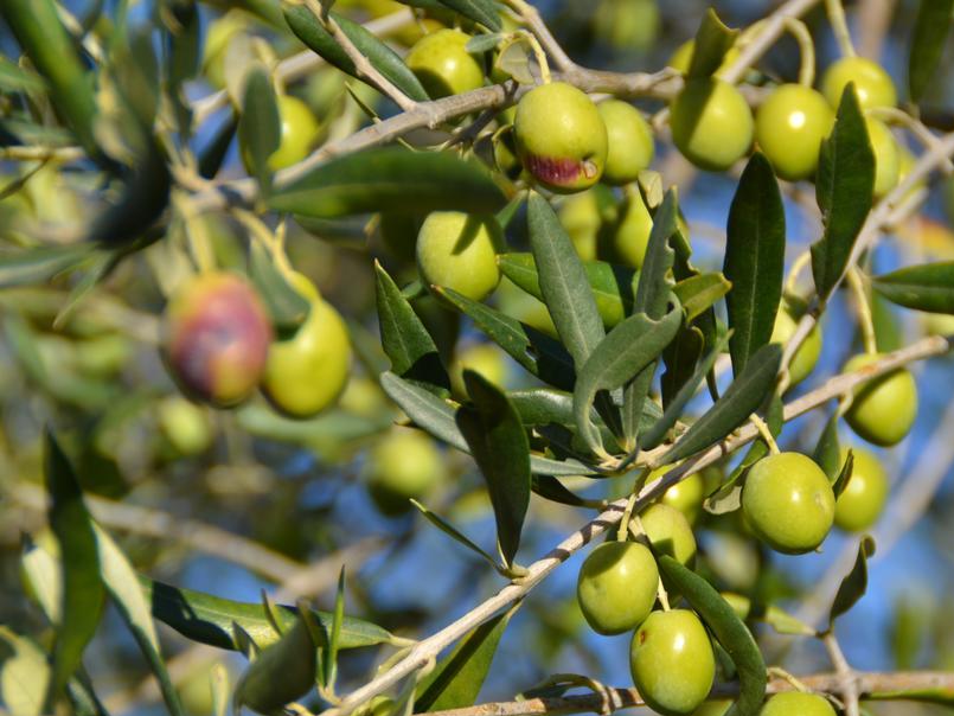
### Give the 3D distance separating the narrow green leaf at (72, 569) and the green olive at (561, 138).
12.3 cm

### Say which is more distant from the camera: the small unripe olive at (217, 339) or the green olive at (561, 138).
The green olive

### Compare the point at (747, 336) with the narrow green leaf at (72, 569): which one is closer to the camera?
The narrow green leaf at (72, 569)

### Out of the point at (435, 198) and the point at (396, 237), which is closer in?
The point at (435, 198)

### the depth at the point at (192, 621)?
36.2 cm

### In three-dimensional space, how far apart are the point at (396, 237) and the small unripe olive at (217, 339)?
12.5 cm

